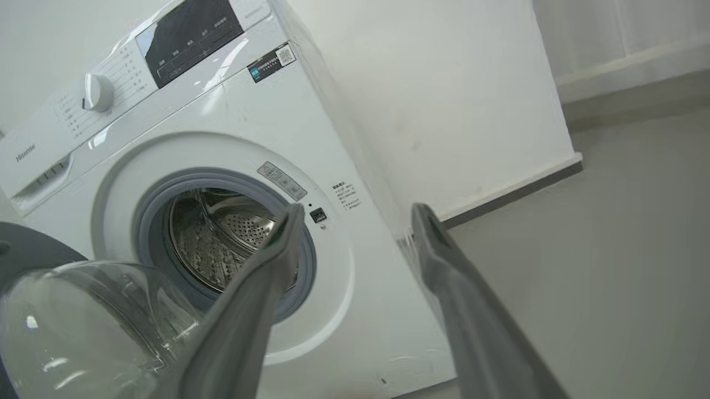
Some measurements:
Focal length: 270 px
**Question:** The spot at pixel (215, 182) vs the spot at pixel (653, 141), which is nearer the lens?
A. the spot at pixel (215, 182)
B. the spot at pixel (653, 141)
**Answer:** A

**Question:** How far into the scene is the spot at pixel (296, 357), counting from the camera?
A. 356 millimeters
B. 928 millimeters
C. 575 millimeters
D. 1498 millimeters
**Answer:** C

**Question:** What is the depth value of the spot at pixel (132, 155)?
A. 277 millimeters
B. 445 millimeters
C. 712 millimeters
D. 173 millimeters
**Answer:** B

**Question:** Tell me the distance from the viewpoint to the spot at pixel (218, 108).
A. 402 millimeters
B. 189 millimeters
C. 275 millimeters
**Answer:** A

**Question:** How far is it from the spot at pixel (296, 357) over to the spot at pixel (653, 141)?
A. 1372 millimeters
B. 735 millimeters
**Answer:** A

**Question:** Tell me the distance between the camera and the spot at pixel (368, 120).
A. 573 millimeters
B. 340 millimeters
C. 1629 millimeters
D. 966 millimeters
**Answer:** D

